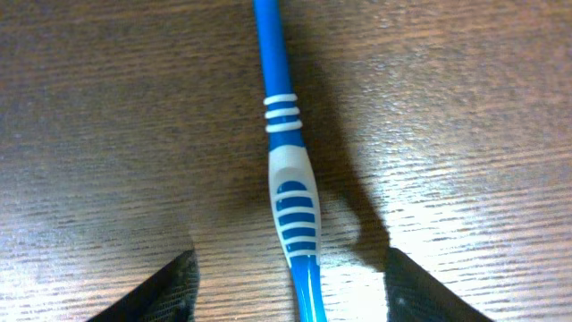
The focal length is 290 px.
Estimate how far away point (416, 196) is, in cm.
9.2
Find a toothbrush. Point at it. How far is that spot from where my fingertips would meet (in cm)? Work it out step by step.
Where the fingertips would meet: pixel (282, 266), depth ~ 9.5 cm
Toothbrush: pixel (295, 200), depth ~ 7.9 cm
Forward = object depth - fingertip depth = 7.9 - 9.5 = -1.6 cm
Right of the fingertips ~ 0.3 cm
Down from the fingertips ~ -2.4 cm
Distance = sqrt(forward**2 + right**2 + down**2) = sqrt((-1.6)**2 + 0.3**2 + (-2.4)**2) = 2.9 cm
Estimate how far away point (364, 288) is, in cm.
10.3
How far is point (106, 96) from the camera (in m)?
0.081
